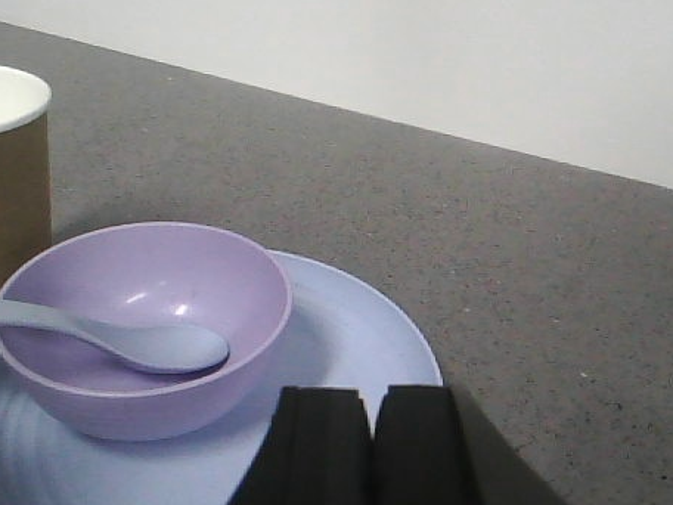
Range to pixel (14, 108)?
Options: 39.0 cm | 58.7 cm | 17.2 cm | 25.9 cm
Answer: 39.0 cm
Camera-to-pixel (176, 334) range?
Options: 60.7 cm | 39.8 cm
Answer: 39.8 cm
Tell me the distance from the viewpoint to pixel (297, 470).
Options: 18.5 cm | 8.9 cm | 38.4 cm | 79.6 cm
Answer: 8.9 cm
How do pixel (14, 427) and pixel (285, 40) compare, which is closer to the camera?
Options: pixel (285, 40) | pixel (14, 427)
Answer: pixel (14, 427)
